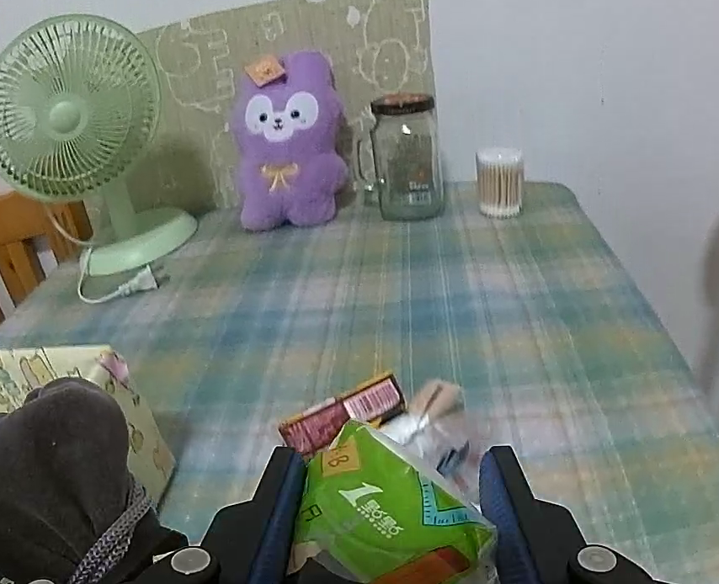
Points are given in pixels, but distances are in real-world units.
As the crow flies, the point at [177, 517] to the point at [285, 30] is 22.9 in.
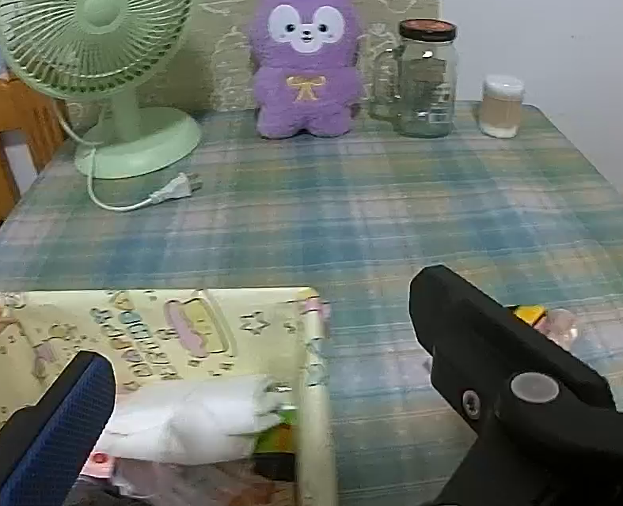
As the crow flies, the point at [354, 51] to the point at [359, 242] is 11.1 in.
